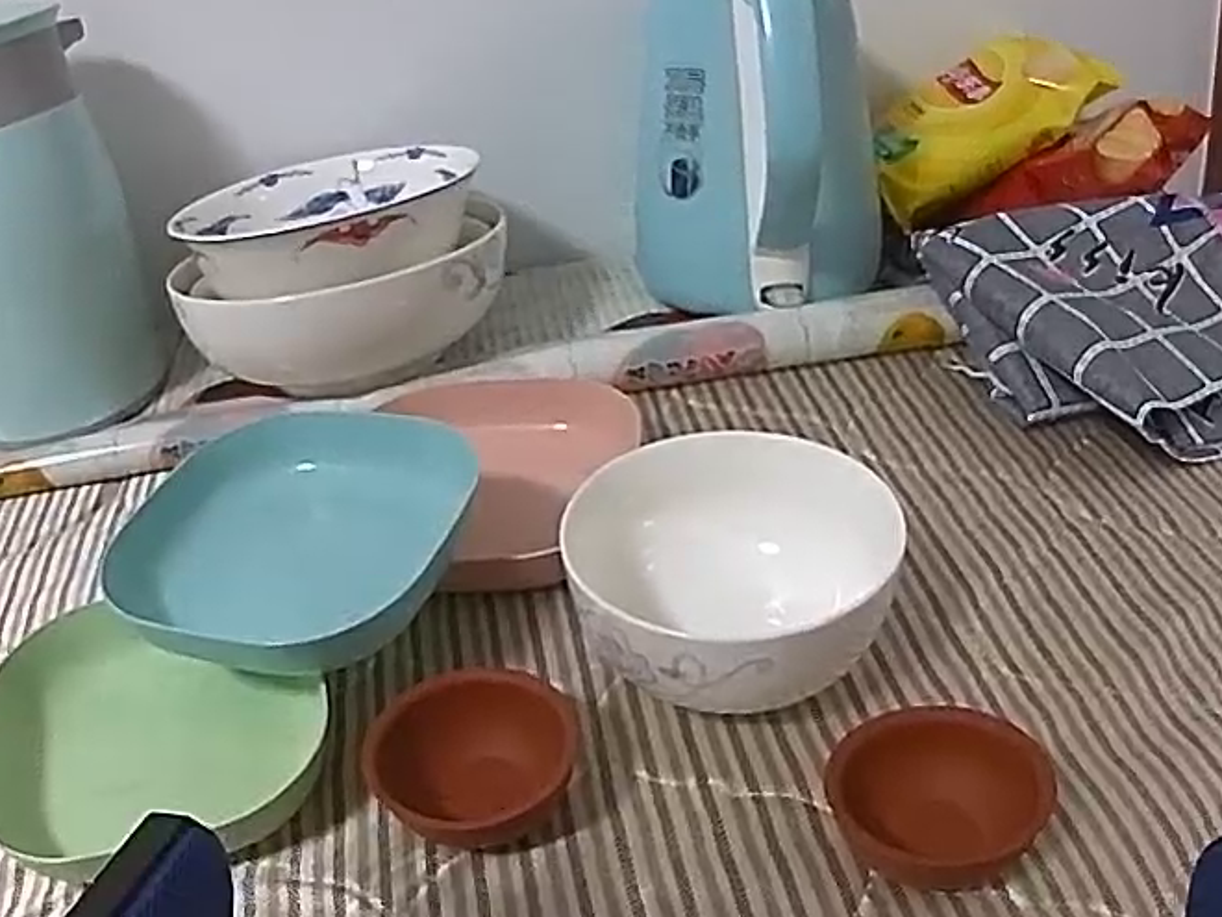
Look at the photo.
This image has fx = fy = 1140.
Q1. Given that the white bowl at pixel (732,565) won't move, must the jug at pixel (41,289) go left or right to reach it?
A1. right

Q2. For the jug to end up at the kettle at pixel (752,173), does it shift right or left?
A2. right

Q3. Is the white bowl at pixel (732,565) narrow enough to fit between the fingers when they open to 6.1 cm?
A3. nope

Q4. To reach the jug in this image, which way should the white bowl at pixel (732,565) go vertically?
A4. up

Q5. Judging by the image, which way, down or up, should the white bowl at pixel (732,565) go to reach the kettle?
A5. up

